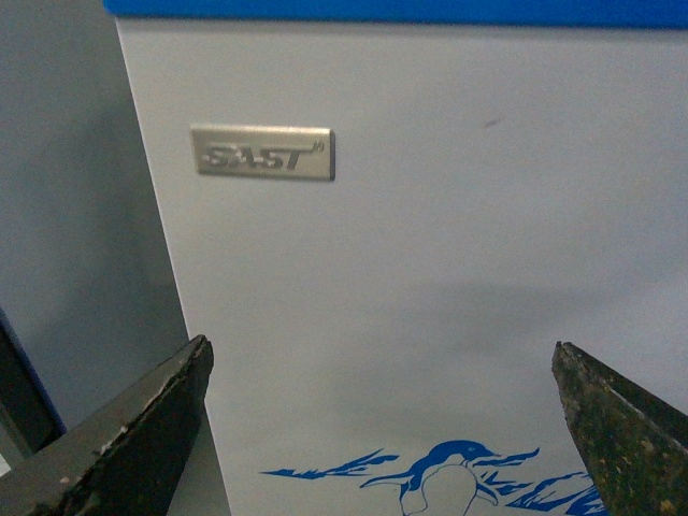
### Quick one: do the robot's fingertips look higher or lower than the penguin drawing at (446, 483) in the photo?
Higher

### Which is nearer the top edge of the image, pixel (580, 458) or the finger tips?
The finger tips

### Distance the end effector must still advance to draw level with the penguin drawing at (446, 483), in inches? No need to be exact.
Roughly 4 in

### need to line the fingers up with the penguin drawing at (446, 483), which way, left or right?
Right

